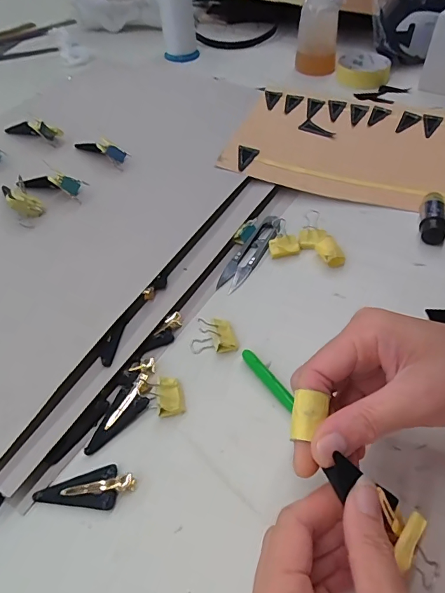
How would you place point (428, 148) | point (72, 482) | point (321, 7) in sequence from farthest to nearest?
point (321, 7) → point (428, 148) → point (72, 482)

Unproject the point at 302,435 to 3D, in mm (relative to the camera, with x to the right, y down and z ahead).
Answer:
(39, 67, 202)

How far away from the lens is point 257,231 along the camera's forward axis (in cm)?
41.3

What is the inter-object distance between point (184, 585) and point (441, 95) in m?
0.687

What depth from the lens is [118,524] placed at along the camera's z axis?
25.7cm

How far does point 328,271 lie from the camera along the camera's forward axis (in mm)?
375

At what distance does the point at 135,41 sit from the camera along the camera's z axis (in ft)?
2.521

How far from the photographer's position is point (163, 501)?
26.3 centimetres

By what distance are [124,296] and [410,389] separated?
0.231 meters

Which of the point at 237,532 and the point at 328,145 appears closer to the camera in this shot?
the point at 237,532

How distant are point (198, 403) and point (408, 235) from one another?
0.853 ft

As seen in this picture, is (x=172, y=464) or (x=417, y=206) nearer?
(x=172, y=464)

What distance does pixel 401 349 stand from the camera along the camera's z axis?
210mm

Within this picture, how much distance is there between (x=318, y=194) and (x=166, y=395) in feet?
0.891

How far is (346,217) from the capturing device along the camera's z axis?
0.425 meters

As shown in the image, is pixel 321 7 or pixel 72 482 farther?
pixel 321 7

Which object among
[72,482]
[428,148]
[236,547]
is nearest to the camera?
[236,547]

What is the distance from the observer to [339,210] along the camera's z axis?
43.2cm

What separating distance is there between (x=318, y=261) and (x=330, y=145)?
0.200 metres

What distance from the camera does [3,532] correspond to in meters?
0.260

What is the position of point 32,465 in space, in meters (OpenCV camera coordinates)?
(-0.119, 0.106, 0.276)

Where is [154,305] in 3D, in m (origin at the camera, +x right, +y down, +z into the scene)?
(-0.056, 0.007, 0.355)

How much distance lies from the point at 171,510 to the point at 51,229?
27.5 cm
